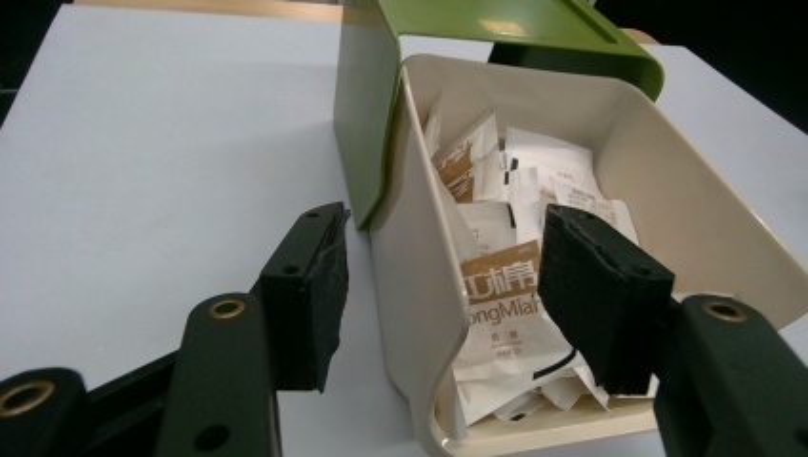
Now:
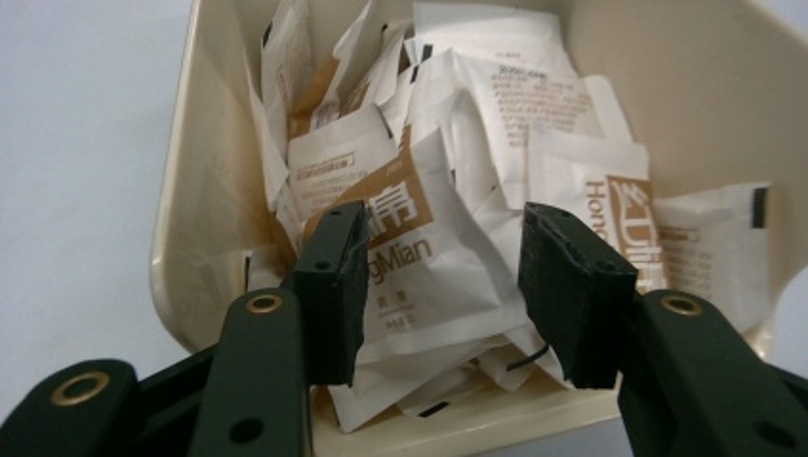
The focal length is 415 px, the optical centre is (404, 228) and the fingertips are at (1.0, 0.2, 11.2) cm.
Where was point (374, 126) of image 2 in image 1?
[498, 216]
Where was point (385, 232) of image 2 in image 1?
[510, 290]
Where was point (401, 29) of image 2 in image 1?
[496, 142]
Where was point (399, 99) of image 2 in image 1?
[501, 196]
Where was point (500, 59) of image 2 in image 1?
[561, 178]
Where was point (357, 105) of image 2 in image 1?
[466, 194]
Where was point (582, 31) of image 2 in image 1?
[606, 166]
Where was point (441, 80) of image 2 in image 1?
[529, 188]
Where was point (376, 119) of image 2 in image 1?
[502, 211]
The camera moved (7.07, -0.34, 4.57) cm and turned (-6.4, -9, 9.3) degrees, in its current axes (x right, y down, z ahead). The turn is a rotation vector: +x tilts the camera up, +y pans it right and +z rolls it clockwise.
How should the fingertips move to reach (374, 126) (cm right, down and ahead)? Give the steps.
Match in image 1: (498, 216)
Lens distortion: small
Corrected for the turn = (498, 216) rotated by (6.4, 9, -9.3) degrees = (564, 146)
Shift in x = 564 - 374 = 190 px
Pixels from centre = 564 - 404 = 160 px
Depth = (focal length * move right - pixels from centre * move ahead) / shift = (415 * 7.07 - 160 * 4.57) / 190 = (2934.05 - 731.2) / 190 = 2202.85 / 190 = 11.6 cm
Right of the camera = (x - centre x) * depth / focal length = (374 - 404) * 11.6 / 415 = -0.8 cm
Down from the camera = (y - centre y) * depth / focal length = (126 - 228) * 11.6 / 415 = -2.9 cm
Offset = (right, down, depth) - fingertips = (-0.8, -2.9, 11.6) - (1.0, 0.2, 11.2) = (-1.8, -3.1, 0.4) cm
Between the fingers? no
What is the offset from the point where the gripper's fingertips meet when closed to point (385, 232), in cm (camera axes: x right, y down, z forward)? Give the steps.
Match in image 1: (510, 290)
Lens distortion: small
Corrected for the turn = (510, 290) rotated by (6.4, 9, -9.3) degrees = (587, 221)
Shift in x = 587 - 385 = 202 px
Pixels from centre = 587 - 404 = 183 px
Depth = (focal length * move right - pixels from centre * move ahead) / shift = (415 * 7.07 - 183 * 4.57) / 202 = (2934.05 - 836.31) / 202 = 2097.74 / 202 = 10.4 cm
Right of the camera = (x - centre x) * depth / focal length = (385 - 404) * 10.4 / 415 = -0.5 cm
Down from the camera = (y - centre y) * depth / focal length = (232 - 228) * 10.4 / 415 = 0.1 cm
Offset = (right, down, depth) - fingertips = (-0.5, 0.1, 10.4) - (1.0, 0.2, 11.2) = (-1.5, -0.1, -0.8) cm
Between the fingers? yes
